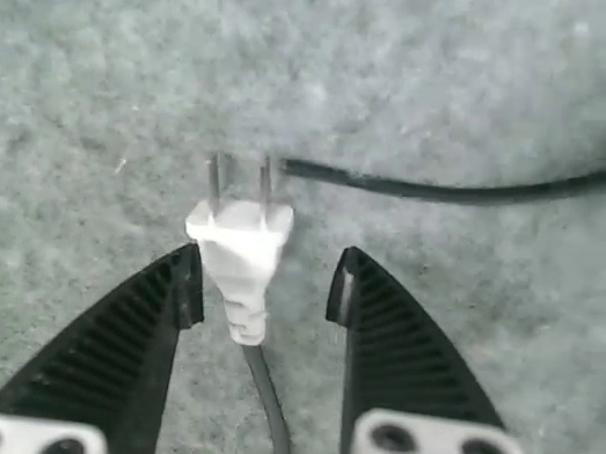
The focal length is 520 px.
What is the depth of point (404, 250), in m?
0.134
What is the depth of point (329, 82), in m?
0.116
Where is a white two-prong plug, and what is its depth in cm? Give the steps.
Location: (241, 235)
Endpoints: (189, 235), (279, 258)
Size in the image = sqrt((279 - 189)^2 + (258 - 235)^2) = 93 px
Actual size ≈ 2.2 cm
Depth = focal length * actual size / size in the image = 520 * 2.2 / 93 = 12.3 cm
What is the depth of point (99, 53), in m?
0.118
